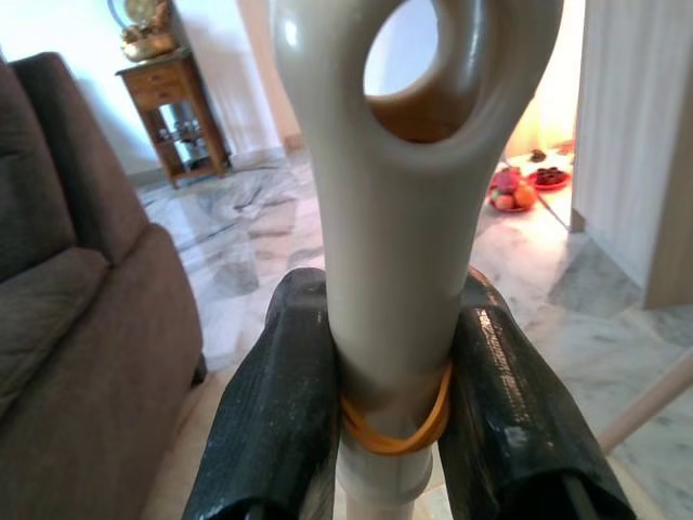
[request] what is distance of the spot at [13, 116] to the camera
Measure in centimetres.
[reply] Approx. 77.3 centimetres.
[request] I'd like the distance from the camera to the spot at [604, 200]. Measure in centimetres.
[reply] Approx. 120.0 centimetres.
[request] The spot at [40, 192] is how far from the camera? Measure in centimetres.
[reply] Approx. 79.8 centimetres.
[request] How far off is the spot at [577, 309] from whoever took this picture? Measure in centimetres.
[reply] Approx. 115.3 centimetres.
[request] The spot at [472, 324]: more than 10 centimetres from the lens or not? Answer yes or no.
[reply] No.
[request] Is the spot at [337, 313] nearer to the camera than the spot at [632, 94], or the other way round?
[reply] The spot at [337, 313].
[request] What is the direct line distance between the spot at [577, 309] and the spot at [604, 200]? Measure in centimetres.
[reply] Approx. 31.0 centimetres.
